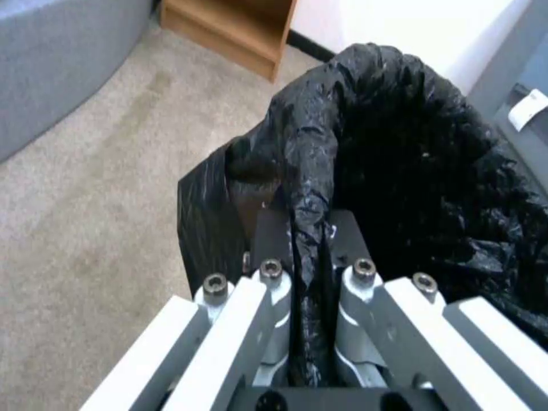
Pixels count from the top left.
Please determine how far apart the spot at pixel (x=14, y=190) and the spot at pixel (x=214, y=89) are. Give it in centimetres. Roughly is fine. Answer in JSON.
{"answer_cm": 50}
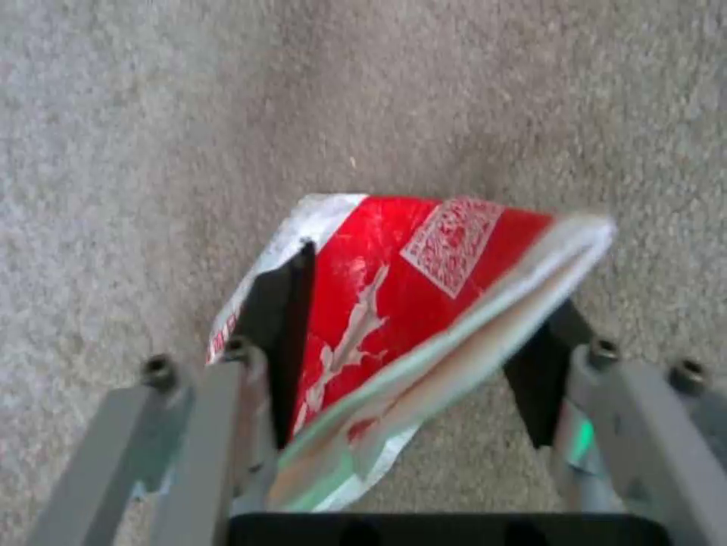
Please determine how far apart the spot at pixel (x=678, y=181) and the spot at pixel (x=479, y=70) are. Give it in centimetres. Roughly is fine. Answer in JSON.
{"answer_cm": 8}
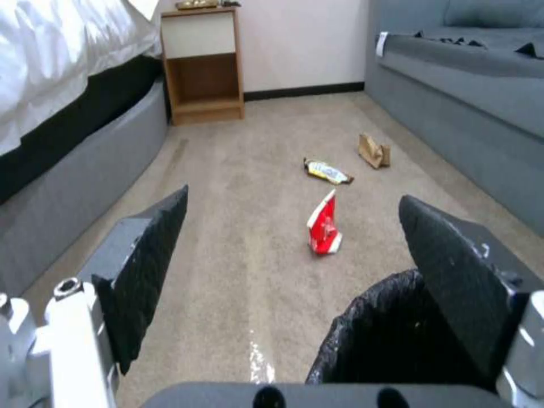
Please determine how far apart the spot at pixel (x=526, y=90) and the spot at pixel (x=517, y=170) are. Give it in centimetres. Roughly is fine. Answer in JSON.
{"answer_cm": 16}
